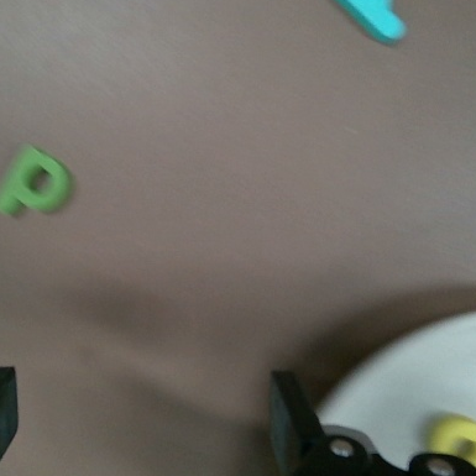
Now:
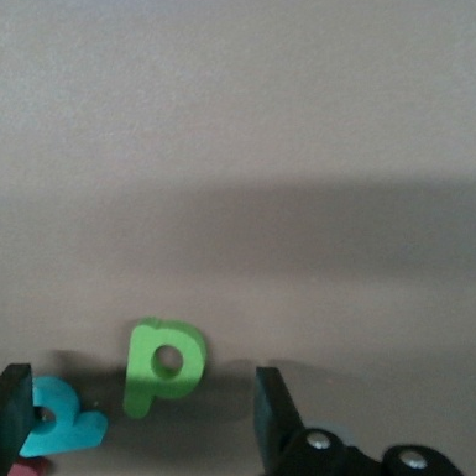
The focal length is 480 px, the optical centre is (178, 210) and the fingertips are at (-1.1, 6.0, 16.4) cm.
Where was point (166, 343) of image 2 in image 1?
[41, 165]
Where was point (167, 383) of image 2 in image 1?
[34, 197]
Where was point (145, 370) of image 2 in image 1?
[19, 179]
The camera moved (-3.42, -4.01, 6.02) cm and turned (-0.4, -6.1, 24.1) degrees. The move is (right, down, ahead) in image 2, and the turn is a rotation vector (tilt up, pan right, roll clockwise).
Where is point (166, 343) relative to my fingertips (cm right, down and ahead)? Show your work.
In image 1: (41, 165)
Lens distortion: small
Corrected for the turn = (41, 165) rotated by (0.4, 6.1, -24.1) degrees = (87, 211)
Shift in y = 211 - 343 = -132 px
Pixels from centre = 211 - 210 = 1 px
Depth = (focal length · move down - pixels from centre · move ahead) / shift = (480 · (-4.01) - 1 · 6.02) / (-132) = (-1924.8 - 6.02) / (-132) = -1930.82 / (-132) = 14.6 cm
Right of the camera = (x - centre x) · depth / focal length = (166 - 178) · 14.6 / 480 = -0.4 cm
Down from the camera = (y - centre y) · depth / focal length = (343 - 210) · 14.6 / 480 = 4.0 cm
Offset = (right, down, depth) - fingertips = (-0.4, 4.0, 14.6) - (-1.1, 6.0, 16.4) = (0.7, -2.0, -1.8) cm
Between the fingers? no
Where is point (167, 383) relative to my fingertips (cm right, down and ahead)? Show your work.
In image 1: (34, 197)
Lens distortion: small
Corrected for the turn = (34, 197) rotated by (0.4, 6.1, -24.1) degrees = (93, 242)
Shift in y = 242 - 383 = -141 px
Pixels from centre = 242 - 210 = 32 px
Depth = (focal length · move down - pixels from centre · move ahead) / shift = (480 · (-4.01) - 32 · 6.02) / (-141) = (-1924.8 - 192.64) / (-141) = -2117.44 / (-141) = 15.0 cm
Right of the camera = (x - centre x) · depth / focal length = (167 - 178) · 15.0 / 480 = -0.3 cm
Down from the camera = (y - centre y) · depth / focal length = (383 - 210) · 15.0 / 480 = 5.4 cm
Offset = (right, down, depth) - fingertips = (-0.3, 5.4, 15.0) - (-1.1, 6.0, 16.4) = (0.8, -0.6, -1.4) cm
Between the fingers? yes
